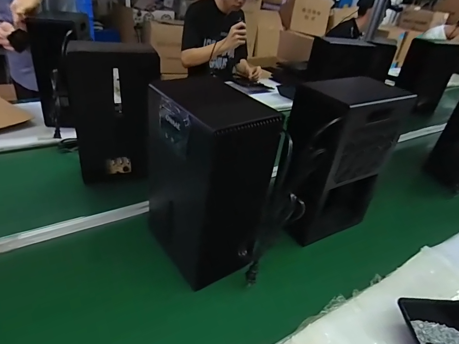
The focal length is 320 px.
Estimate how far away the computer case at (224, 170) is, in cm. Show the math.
Edges: (199, 77), (199, 290)
Actual size ≈ 40.0 cm
Size in the image = 290 − 77 = 213 px
Depth = focal length × actual size ÷ size in the image = 320 × 40.0 ÷ 213 = 60.1 cm
